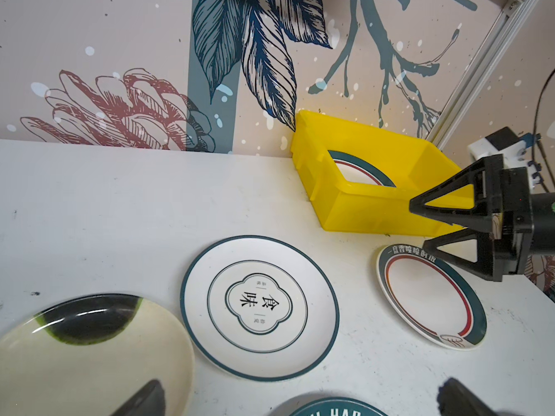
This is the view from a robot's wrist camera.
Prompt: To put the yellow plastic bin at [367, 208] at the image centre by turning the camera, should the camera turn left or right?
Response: Right.

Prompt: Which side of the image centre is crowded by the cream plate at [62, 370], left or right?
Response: Left.

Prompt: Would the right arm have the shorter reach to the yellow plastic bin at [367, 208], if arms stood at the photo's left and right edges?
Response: Yes.

